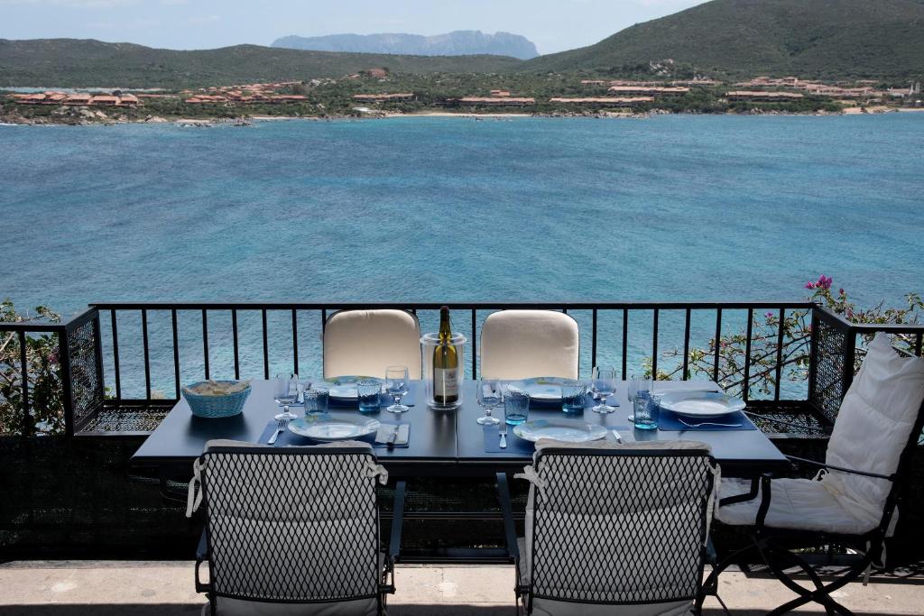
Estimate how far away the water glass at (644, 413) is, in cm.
264.1
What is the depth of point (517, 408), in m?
2.619
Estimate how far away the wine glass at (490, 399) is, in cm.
288.5
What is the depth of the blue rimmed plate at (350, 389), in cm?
297.3
